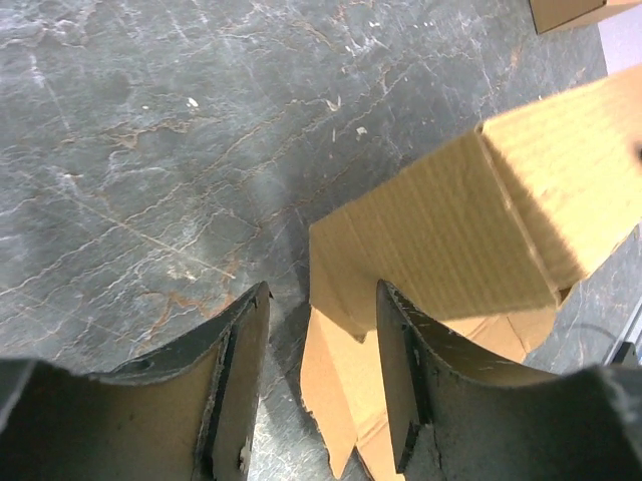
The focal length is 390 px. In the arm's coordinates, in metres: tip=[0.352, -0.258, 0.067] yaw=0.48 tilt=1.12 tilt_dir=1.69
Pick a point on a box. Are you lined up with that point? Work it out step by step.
Box: at (487, 229)
Going straight down, the gripper lands at: (254, 293)
Error right in the image: about 0.015 m
Error up in the image: about 0.017 m
Image right, in the arm's axes = (cos(yaw), sin(yaw)) = (cos(0.48), sin(0.48)) = (0.887, 0.462)
Image up, in the arm's axes = (-sin(yaw), cos(yaw)) = (-0.462, 0.887)
Move = error right * image right + error up * image up = 0.015 * (0.887, 0.462) + 0.017 * (-0.462, 0.887) = (0.005, 0.022) m
Target = tip + move = (0.352, -0.258) + (0.005, 0.022) = (0.357, -0.236) m
Length of the move = sqrt(0.005^2 + 0.022^2) = 0.023 m
Lined up (within 0.02 m)? 0.023 >= 0.02, so no
